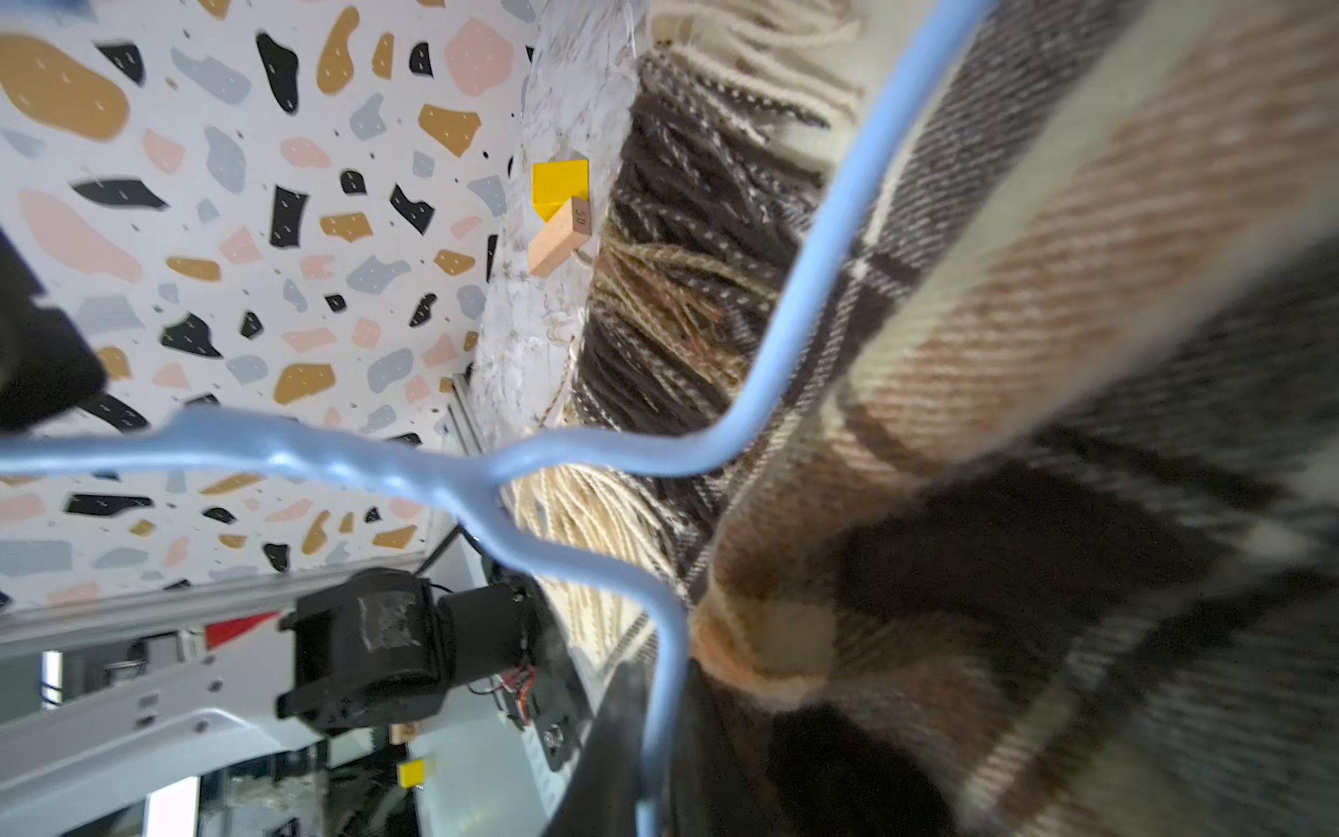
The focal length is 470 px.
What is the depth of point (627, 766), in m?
0.07
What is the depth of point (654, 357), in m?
0.19
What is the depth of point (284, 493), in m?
0.55
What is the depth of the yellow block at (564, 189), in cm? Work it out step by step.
True span ≈ 4.1 cm
Endpoints: (532, 191), (587, 189)
Apparent span = √((587 - 532)² + (191 - 189)²) = 55 px
Distance = focal length × true span / apparent span = 470 × 4.1 / 55 = 35.0 cm
